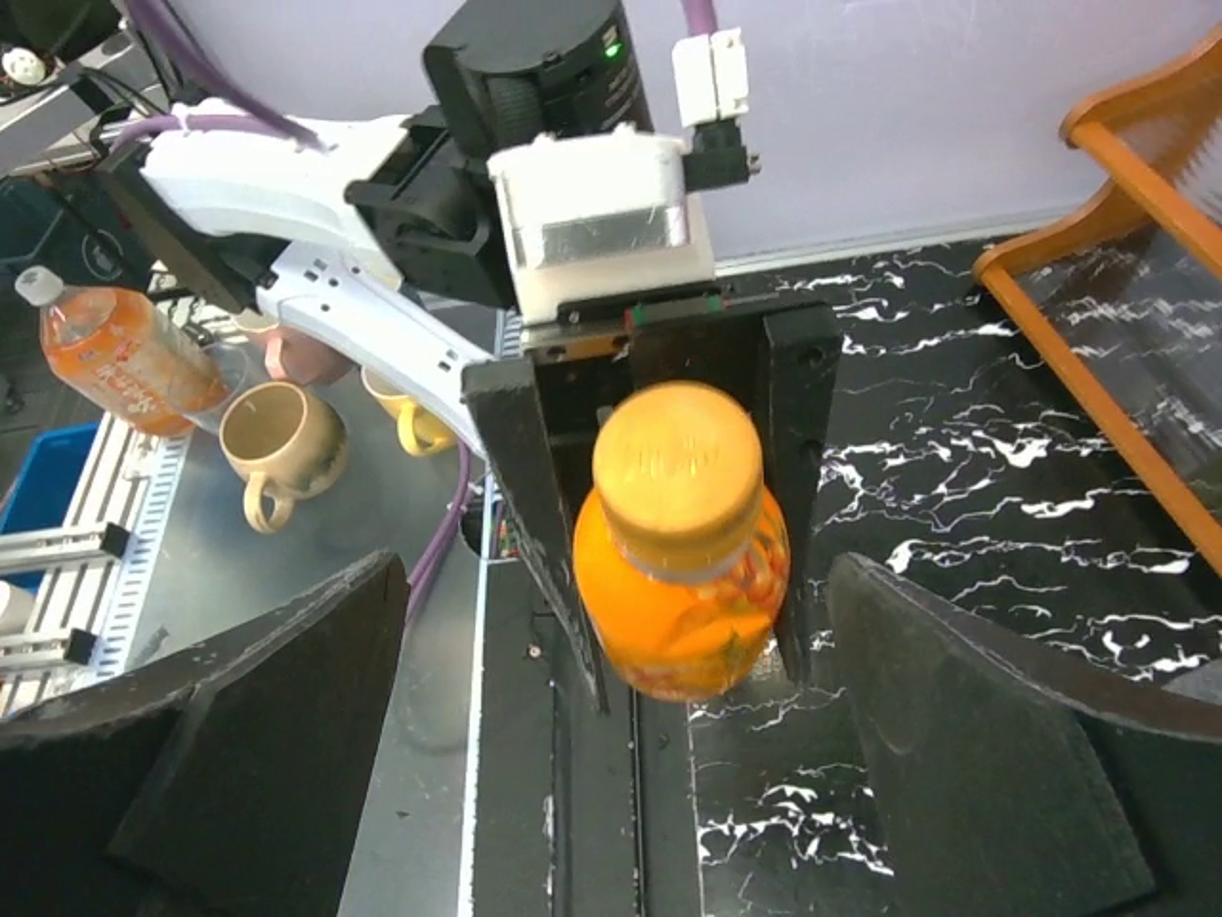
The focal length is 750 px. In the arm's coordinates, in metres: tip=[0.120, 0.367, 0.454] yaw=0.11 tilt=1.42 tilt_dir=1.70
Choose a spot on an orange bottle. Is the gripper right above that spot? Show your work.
Orange bottle: pixel (680, 543)
Spot straight below the gripper: (659, 667)
Error right in the picture ≈ 0.013 m
Error up in the picture ≈ 0.011 m
Picture right, in the arm's axes = (cos(yaw), sin(yaw)) = (cos(0.11), sin(0.11)) = (0.994, 0.110)
Picture up, in the arm's axes = (-sin(yaw), cos(yaw)) = (-0.110, 0.994)
Move = error right × picture right + error up × picture up = 0.013 × (0.994, 0.110) + 0.011 × (-0.110, 0.994) = (0.012, 0.012) m
New position = tip + move = (0.120, 0.367) + (0.012, 0.012) = (0.132, 0.379) m
Distance to move = √(0.012² + 0.012²) = 0.017 m
Lined up (within 0.02 m)? 0.017 < 0.02, so yes
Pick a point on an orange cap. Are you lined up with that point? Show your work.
Orange cap: pixel (676, 449)
Spot straight below the gripper: (659, 667)
Error right in the picture ≈ 0.014 m
Error up in the picture ≈ 0.030 m
Picture right, in the arm's axes = (cos(yaw), sin(yaw)) = (cos(0.11), sin(0.11)) = (0.994, 0.110)
Picture up, in the arm's axes = (-sin(yaw), cos(yaw)) = (-0.110, 0.994)
Move = error right × picture right + error up × picture up = 0.014 × (0.994, 0.110) + 0.030 × (-0.110, 0.994) = (0.011, 0.031) m
New position = tip + move = (0.120, 0.367) + (0.011, 0.031) = (0.131, 0.398) m
Distance to move = √(0.011² + 0.031²) = 0.033 m
Lined up (within 0.02 m)? 0.033 ≥ 0.02, so no
